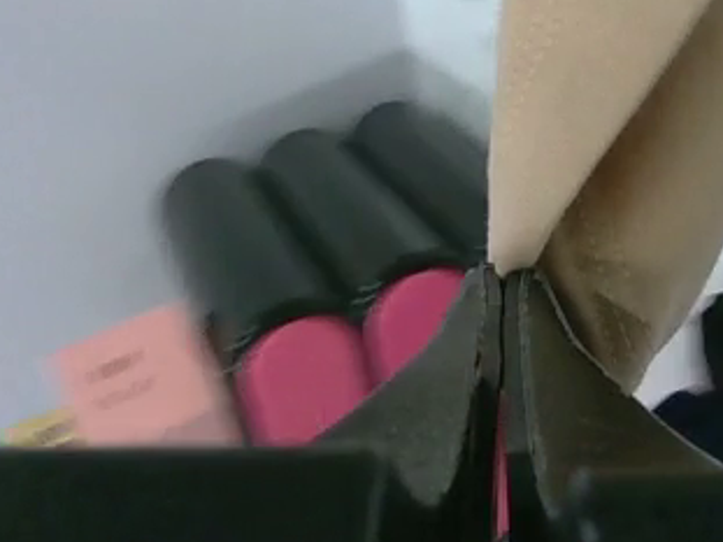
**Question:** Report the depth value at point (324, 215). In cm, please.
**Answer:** 46 cm

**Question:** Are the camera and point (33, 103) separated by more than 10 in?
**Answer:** yes

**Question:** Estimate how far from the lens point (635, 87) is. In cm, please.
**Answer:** 12 cm

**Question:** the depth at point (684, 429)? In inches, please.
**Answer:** 12 in

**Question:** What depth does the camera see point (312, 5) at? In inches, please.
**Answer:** 22 in

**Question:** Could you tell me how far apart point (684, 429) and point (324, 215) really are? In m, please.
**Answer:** 0.21 m

